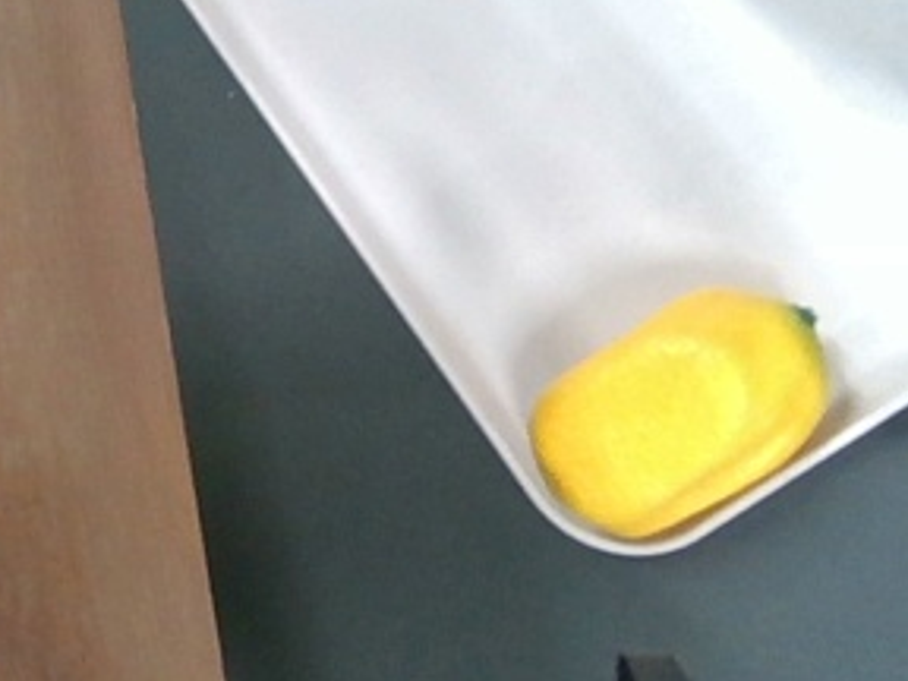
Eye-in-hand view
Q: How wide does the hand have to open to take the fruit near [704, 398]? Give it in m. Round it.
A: Close to 0.05 m.
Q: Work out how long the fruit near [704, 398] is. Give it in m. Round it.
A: It's about 0.08 m long.
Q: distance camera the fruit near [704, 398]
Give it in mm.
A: The depth is 303 mm.
